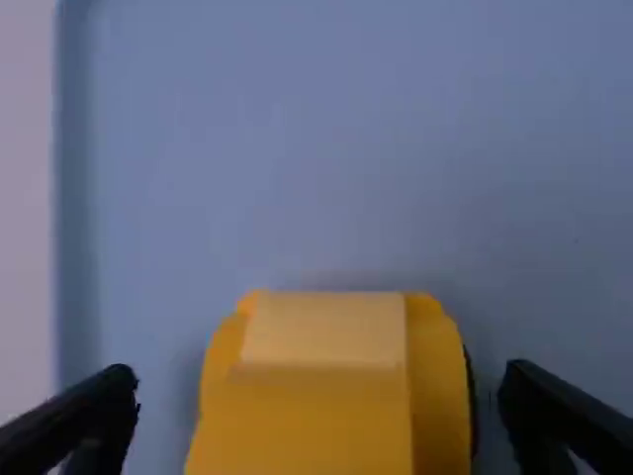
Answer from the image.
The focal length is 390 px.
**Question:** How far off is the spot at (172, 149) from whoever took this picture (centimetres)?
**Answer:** 14.0 centimetres

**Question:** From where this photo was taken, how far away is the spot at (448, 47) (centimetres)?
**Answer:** 12.9 centimetres

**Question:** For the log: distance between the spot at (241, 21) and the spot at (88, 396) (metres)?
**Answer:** 0.136 metres

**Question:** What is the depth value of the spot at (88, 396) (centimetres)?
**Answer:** 7.6 centimetres

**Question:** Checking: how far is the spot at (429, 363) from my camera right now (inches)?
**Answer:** 3.2 inches

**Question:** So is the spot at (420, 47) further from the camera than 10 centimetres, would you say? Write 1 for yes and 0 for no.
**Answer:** 1

